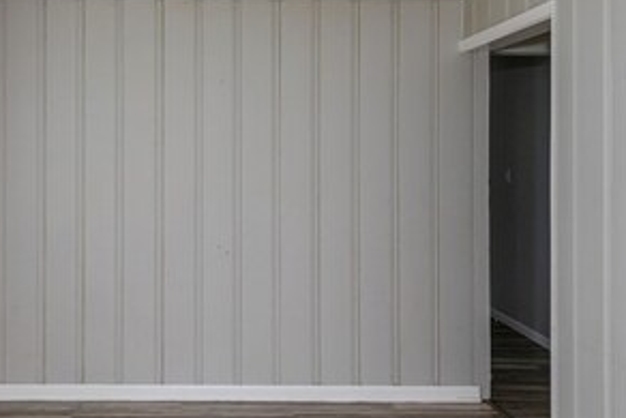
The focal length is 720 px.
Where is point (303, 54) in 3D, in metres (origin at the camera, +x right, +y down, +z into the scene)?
(-0.07, -0.95, 4.44)

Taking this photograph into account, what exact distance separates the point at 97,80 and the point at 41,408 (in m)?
2.04

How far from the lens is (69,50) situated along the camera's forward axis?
4.25m

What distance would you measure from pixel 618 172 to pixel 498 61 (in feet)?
12.2

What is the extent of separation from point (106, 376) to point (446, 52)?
293 centimetres

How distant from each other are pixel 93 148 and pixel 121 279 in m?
0.83

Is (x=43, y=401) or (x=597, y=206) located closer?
(x=597, y=206)

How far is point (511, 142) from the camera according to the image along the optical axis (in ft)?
21.3

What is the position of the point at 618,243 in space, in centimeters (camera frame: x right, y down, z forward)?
(114, 13, 292)

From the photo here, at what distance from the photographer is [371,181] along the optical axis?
4.54m

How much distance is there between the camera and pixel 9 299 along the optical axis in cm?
429

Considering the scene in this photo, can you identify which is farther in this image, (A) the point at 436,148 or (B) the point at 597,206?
(A) the point at 436,148

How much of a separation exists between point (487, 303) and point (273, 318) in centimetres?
135

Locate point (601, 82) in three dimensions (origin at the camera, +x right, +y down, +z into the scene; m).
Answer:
(1.12, -0.50, 3.00)

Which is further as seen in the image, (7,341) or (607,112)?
(7,341)

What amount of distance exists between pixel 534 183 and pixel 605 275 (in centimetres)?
326

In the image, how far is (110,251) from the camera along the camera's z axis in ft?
14.3

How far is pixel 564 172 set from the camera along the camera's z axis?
3.30 metres

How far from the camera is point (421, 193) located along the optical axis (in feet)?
15.1

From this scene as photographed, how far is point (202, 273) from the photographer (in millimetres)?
4444

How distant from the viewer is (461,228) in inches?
183
